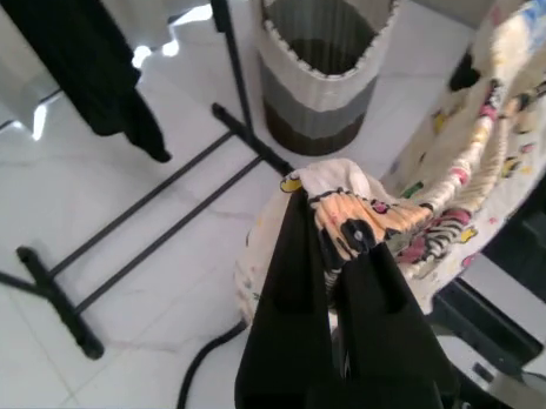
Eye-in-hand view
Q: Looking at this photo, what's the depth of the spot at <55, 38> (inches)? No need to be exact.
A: 22 in
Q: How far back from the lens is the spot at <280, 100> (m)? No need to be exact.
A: 0.98 m
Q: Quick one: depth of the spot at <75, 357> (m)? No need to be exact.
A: 0.97 m
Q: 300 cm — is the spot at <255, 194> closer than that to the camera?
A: Yes
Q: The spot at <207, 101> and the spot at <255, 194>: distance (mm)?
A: 404 mm
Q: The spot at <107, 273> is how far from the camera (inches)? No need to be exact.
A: 42 in
